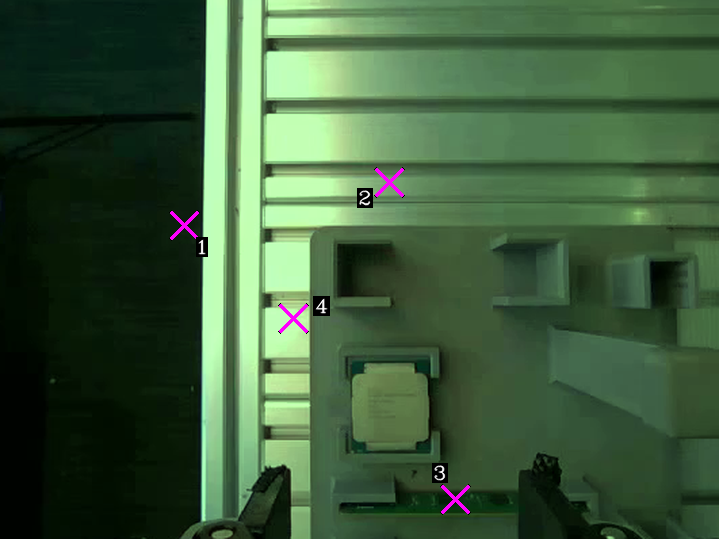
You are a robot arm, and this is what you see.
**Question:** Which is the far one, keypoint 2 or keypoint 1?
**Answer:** The more distant is keypoint 1.

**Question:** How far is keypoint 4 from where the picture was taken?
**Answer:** Keypoint 4 sits about 325mm away.

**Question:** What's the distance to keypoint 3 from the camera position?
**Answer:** Roughly 301mm from the viewpoint.

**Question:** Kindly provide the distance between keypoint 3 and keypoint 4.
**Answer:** They're about 140mm apart.

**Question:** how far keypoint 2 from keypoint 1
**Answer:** It's about 806mm.

